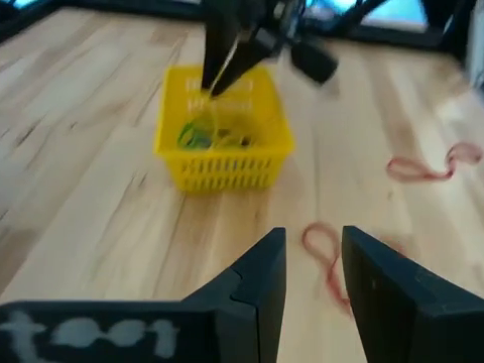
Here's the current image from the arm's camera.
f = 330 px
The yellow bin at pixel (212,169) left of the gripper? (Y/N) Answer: Y.
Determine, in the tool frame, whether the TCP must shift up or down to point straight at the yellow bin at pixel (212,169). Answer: Down.
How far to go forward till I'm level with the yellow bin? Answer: About 17.0 cm.
